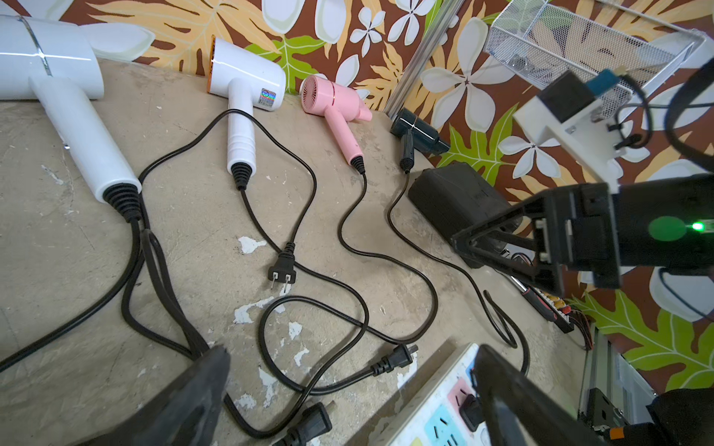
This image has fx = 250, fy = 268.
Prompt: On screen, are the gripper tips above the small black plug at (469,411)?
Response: Yes.

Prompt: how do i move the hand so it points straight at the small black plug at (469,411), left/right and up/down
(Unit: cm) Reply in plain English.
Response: 10.8 cm to the right and 16.7 cm down in the tool frame.

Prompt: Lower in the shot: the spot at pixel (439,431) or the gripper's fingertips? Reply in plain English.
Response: In the shot, the spot at pixel (439,431) appears lower than the gripper's fingertips.

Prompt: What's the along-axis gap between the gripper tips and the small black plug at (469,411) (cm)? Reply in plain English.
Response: 7.0 cm in the pointing direction.

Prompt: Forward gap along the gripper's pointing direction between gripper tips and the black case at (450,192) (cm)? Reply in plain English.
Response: Something like 36.2 cm.

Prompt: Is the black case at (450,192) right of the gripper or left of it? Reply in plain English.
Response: Right, that's it.

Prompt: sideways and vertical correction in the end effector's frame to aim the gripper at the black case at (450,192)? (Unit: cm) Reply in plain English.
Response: In the gripper frame, pointing the fingers straight at the black case at (450,192) calls for a shift of 17.4 cm to the right and 7.6 cm down.

